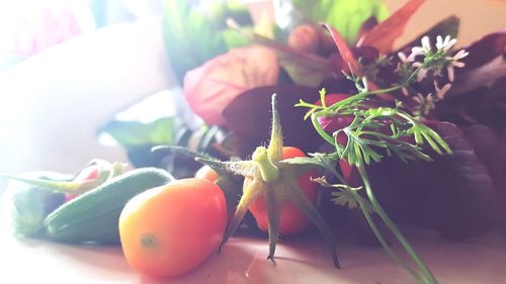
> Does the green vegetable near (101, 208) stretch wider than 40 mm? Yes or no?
No.
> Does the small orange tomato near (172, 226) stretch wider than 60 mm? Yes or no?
No.
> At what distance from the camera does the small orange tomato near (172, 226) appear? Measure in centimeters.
20.6 cm.
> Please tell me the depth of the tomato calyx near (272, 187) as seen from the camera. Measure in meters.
0.210 m.
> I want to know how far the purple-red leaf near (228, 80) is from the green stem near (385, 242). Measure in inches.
3.7 in.
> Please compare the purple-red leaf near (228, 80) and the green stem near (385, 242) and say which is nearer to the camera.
The green stem.
